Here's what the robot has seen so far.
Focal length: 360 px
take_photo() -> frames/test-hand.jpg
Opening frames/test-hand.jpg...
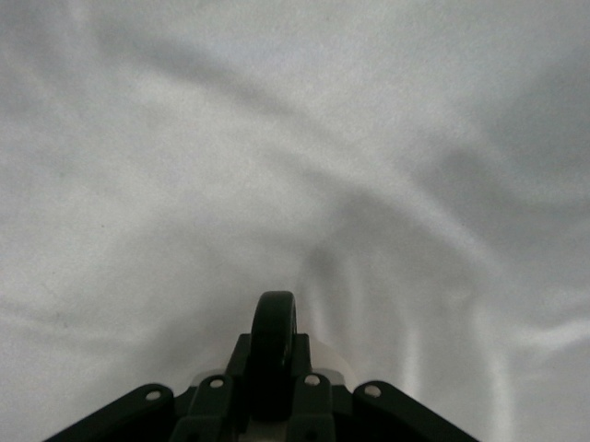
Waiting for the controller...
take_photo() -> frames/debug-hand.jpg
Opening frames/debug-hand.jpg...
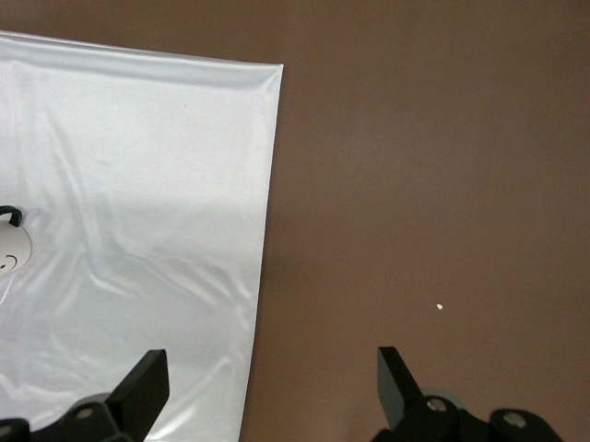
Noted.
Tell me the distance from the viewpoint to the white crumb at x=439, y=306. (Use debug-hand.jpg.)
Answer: approx. 59 cm
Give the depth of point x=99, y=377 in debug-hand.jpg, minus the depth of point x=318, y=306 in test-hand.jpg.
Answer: 42 cm
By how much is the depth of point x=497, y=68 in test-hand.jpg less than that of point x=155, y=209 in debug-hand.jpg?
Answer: 41 cm
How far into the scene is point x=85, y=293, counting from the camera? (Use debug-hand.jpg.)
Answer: approx. 61 cm
